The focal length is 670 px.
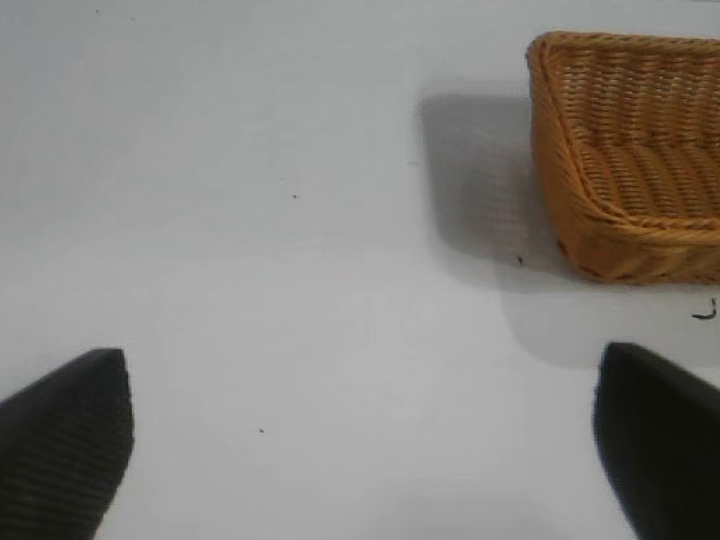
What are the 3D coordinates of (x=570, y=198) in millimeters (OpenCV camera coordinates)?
(131, -45, 412)

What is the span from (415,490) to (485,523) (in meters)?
0.043

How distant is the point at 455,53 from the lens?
652 millimetres

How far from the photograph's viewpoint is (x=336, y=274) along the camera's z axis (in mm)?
479

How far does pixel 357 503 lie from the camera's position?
0.383m

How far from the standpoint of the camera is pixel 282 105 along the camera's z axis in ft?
1.927

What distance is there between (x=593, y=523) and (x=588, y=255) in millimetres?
166

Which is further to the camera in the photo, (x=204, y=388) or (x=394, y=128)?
(x=394, y=128)

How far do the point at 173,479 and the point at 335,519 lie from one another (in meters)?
0.094

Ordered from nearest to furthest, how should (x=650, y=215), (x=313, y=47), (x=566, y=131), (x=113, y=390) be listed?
(x=113, y=390) → (x=566, y=131) → (x=650, y=215) → (x=313, y=47)

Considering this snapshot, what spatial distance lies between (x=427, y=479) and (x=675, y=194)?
0.321 m

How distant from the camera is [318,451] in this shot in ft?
1.310

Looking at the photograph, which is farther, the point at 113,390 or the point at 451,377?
the point at 451,377

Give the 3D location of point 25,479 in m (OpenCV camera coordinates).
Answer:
(-0.044, 0.028, 0.090)

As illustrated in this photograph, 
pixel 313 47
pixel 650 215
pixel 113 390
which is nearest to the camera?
pixel 113 390

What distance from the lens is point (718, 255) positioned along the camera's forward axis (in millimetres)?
413

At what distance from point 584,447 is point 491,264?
0.478 ft

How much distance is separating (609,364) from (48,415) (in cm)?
9.1

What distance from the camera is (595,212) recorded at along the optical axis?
397 mm

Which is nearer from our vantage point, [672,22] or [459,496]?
[459,496]

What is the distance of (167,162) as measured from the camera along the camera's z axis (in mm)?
537

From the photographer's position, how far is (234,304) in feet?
1.505

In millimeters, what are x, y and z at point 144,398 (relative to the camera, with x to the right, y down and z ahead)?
(-132, 78, 414)
